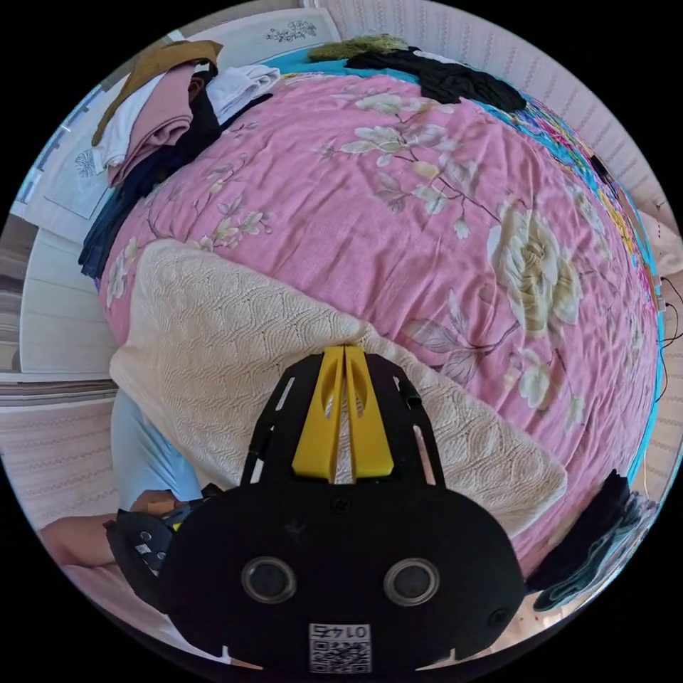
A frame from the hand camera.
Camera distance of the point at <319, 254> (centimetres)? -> about 16.0 centimetres
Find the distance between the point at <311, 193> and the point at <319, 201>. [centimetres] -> about 1.5 centimetres
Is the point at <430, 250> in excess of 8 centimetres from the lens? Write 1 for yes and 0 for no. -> 1
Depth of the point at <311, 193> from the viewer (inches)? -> about 6.4 inches
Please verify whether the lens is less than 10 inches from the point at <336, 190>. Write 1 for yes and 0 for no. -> 1
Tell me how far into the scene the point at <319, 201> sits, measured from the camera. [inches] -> about 6.4 inches
